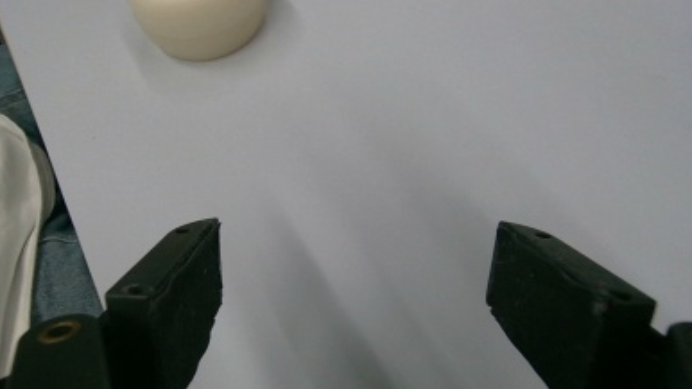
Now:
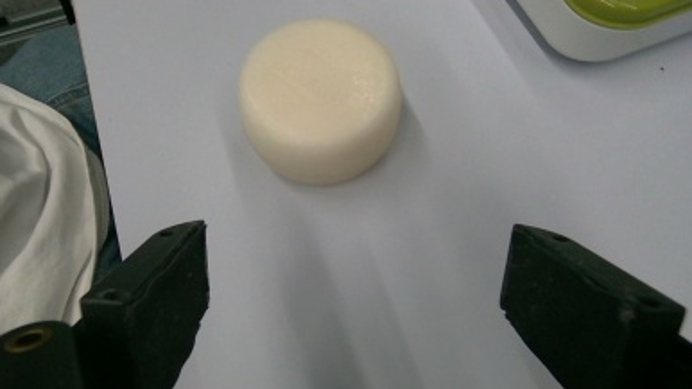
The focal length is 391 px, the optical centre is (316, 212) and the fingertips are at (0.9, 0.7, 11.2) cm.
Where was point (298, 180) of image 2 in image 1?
[190, 56]
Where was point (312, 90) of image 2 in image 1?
out of view
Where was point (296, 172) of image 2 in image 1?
[184, 39]
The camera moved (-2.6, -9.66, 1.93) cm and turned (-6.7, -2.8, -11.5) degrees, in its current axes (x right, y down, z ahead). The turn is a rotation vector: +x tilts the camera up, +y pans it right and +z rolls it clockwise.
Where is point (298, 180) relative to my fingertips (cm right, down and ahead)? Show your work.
In image 1: (190, 56)
Lens distortion: small
Without the rotation = (190, 56) rotated by (6.7, 2.8, 11.5) degrees = (244, -19)
Disparity in y = -19 - 180 = -199 px
Pixels from centre = -19 - 212 = -231 px
Depth = (focal length × move down - pixels from centre × move ahead) / disparity = (391 × (-9.66) - (-231) × 1.93) / (-199) = (-3777.06 - (-445.83)) / (-199) = -3331.23 / (-199) = 16.7 cm
Right of the camera = (x - centre x) × depth / focal length = (298 - 316) × 16.7 / 391 = -0.8 cm
Down from the camera = (y - centre y) × depth / focal length = (180 - 212) × 16.7 / 391 = -1.4 cm
Offset = (right, down, depth) - fingertips = (-0.8, -1.4, 16.7) - (0.9, 0.7, 11.2) = (-1.7, -2.1, 5.5) cm
Between the fingers? no
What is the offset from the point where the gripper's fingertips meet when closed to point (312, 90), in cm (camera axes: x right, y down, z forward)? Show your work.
In image 1: out of view, so can't triangulate
Depth by eye ≈ 14.5 cm
Right of the camera = (x - centre x) × depth / focal length = (312 - 316) × 14.5 / 391 = -0.1 cm
Down from the camera = (y - centre y) × depth / focal length = (90 - 212) × 14.5 / 391 = -4.5 cm
Offset = (right, down, depth) - fingertips = (-0.1, -4.5, 14.5) - (0.9, 0.7, 11.2) = (-1.0, -5.2, 3.3) cm
Between the fingers? no
